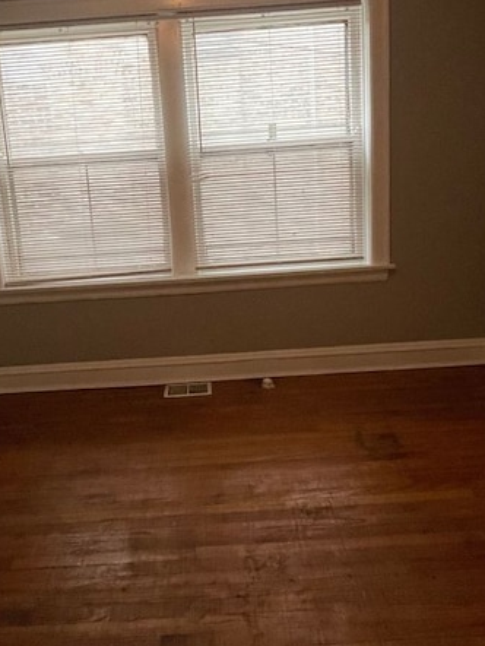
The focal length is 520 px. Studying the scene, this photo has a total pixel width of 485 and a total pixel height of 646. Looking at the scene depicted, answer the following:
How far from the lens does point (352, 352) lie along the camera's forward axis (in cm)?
334

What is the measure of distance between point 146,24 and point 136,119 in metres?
0.53

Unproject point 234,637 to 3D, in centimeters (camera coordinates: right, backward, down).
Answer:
(-3, -155, 87)

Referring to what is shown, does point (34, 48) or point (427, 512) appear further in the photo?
point (34, 48)

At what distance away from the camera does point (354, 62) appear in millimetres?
2916

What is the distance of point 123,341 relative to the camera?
126 inches

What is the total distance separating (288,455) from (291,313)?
3.40ft

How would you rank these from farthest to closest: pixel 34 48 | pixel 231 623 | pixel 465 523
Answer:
pixel 34 48 → pixel 465 523 → pixel 231 623

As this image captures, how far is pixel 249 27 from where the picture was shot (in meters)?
2.79

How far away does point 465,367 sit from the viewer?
338 centimetres

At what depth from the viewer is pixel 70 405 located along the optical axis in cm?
303

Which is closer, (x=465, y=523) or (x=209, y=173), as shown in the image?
(x=465, y=523)

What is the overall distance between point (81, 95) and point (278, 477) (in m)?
2.31

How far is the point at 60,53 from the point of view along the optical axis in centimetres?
275

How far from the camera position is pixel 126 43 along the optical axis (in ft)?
9.05

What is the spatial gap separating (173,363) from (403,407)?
136 cm

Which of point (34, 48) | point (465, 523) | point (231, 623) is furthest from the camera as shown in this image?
point (34, 48)

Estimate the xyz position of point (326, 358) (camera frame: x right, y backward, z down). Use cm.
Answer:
(51, -333, 20)

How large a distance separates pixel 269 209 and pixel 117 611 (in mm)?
2219

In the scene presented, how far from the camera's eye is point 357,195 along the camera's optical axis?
3.13m

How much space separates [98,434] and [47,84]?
6.57 ft

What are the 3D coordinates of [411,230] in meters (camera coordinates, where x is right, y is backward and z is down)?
(1.00, -3.18, -0.58)
